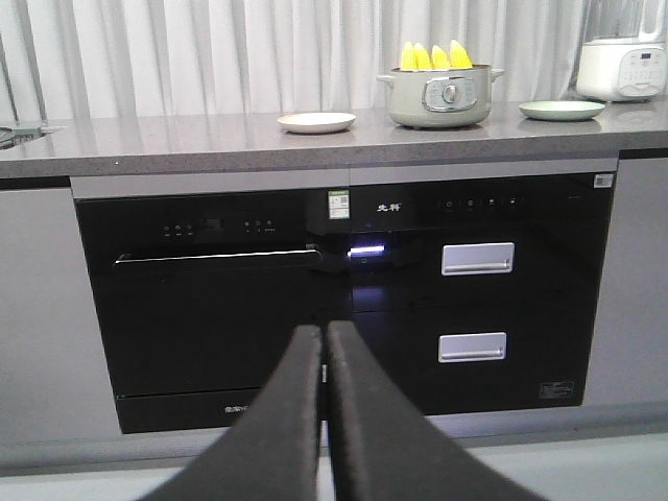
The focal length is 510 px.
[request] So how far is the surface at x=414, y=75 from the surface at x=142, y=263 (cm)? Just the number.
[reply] 74.1
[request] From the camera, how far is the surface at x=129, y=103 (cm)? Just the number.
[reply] 169.8
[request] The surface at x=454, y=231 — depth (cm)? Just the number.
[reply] 118.3
